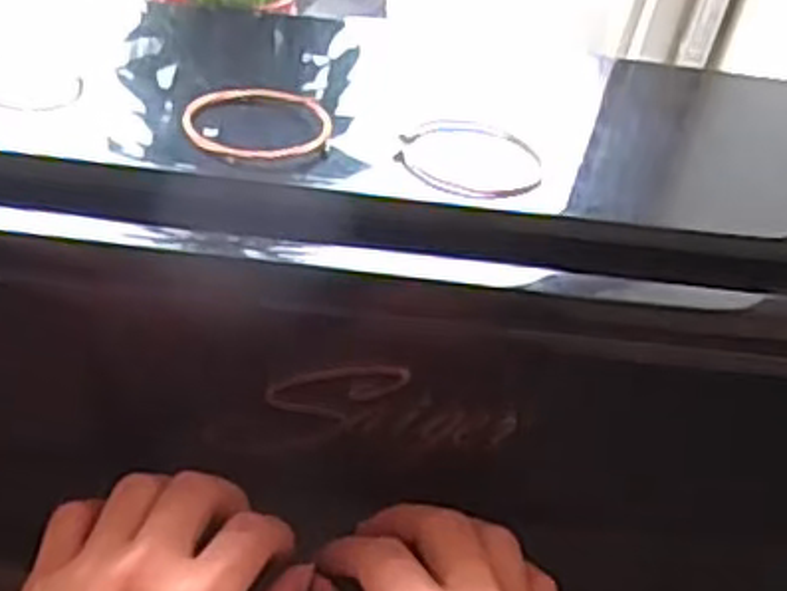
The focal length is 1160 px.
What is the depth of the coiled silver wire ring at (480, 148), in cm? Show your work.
Edge pixels: (396, 144), (544, 176)
Physical span ≈ 6.3 cm
Apparent span = √((544 - 396)² + (176 - 144)²) = 151 px
Distance = focal length · physical span / apparent span = 1160 · 6.3 / 151 = 48.4 cm
